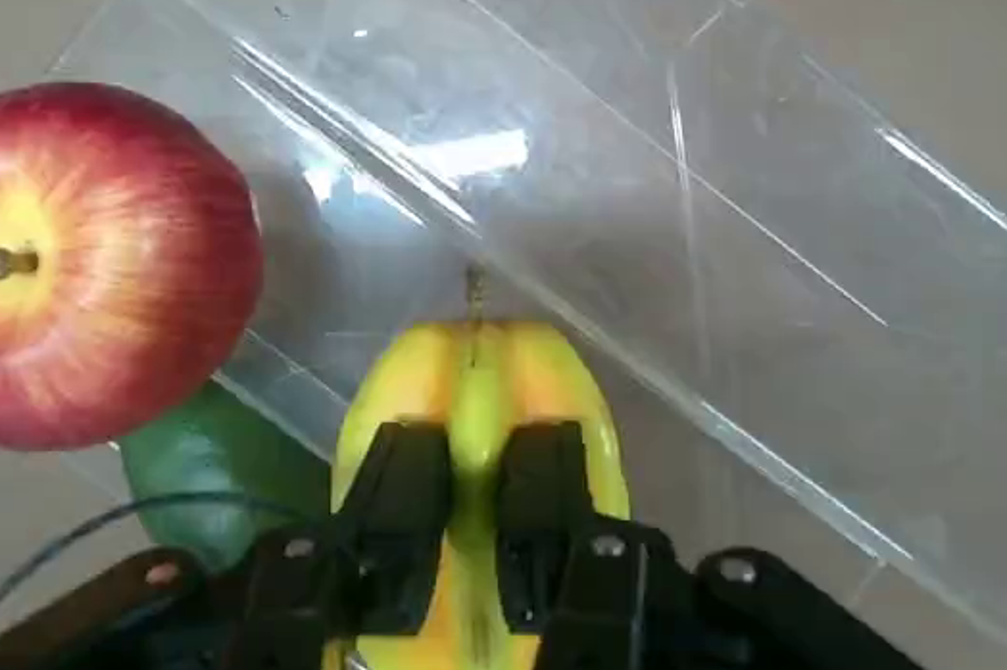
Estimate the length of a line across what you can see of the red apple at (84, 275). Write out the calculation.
Real size ~ 7.6 cm
Edges: (84, 83), (84, 444)
Size in pixels = 444 - 83 = 361 px
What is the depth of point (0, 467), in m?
0.30
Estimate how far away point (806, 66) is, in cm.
31.0
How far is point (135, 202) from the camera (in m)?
0.15
